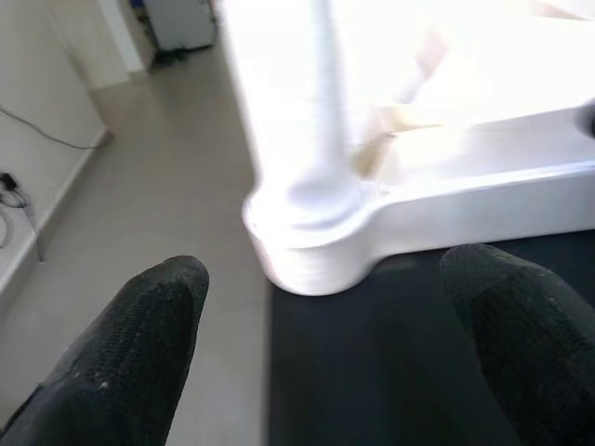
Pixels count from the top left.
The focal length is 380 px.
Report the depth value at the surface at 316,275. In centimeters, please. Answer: 20.5 centimeters.
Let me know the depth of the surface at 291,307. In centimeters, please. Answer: 21.7 centimeters.
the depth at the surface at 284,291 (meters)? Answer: 0.226 meters.
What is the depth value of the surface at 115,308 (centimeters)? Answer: 7.1 centimeters.
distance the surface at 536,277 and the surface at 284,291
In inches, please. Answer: 6.6 inches.
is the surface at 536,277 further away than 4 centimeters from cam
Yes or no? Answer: Yes.
